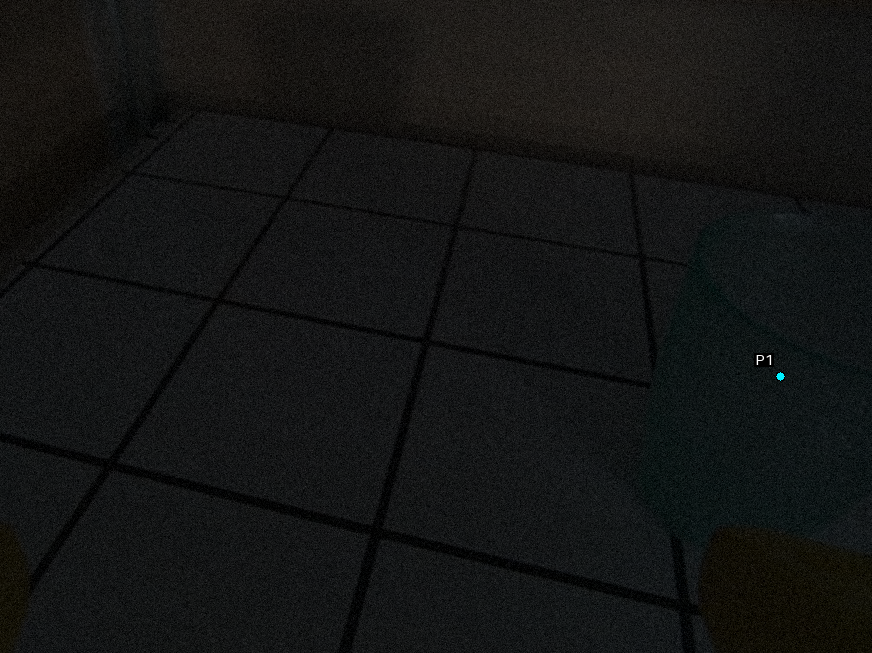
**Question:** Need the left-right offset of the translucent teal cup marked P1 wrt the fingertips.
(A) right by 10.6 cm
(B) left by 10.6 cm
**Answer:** (A)

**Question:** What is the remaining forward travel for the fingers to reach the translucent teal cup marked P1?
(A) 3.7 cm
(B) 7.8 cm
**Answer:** (B)

